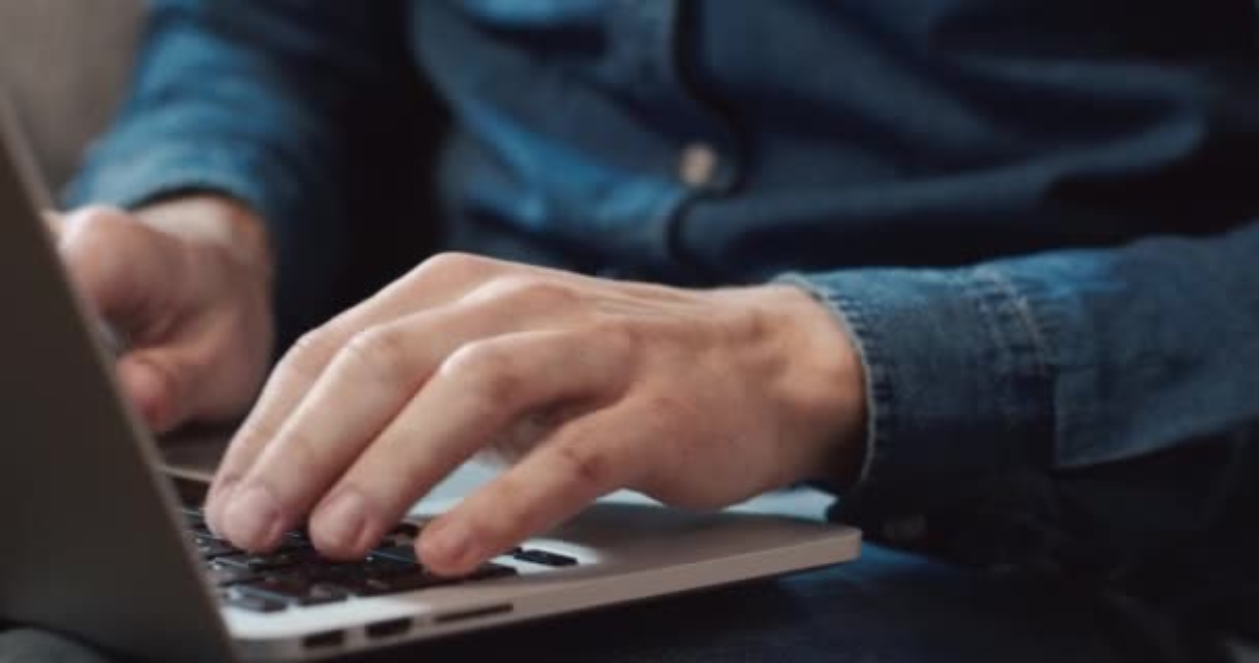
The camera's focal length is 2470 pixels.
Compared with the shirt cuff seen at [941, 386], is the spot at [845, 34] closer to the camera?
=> no
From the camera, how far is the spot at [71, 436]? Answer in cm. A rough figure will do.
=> 58 cm
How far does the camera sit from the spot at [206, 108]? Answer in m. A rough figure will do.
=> 1.11 m
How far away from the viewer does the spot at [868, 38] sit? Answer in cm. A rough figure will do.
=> 94 cm
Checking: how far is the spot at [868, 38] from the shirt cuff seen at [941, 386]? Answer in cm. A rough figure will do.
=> 21 cm
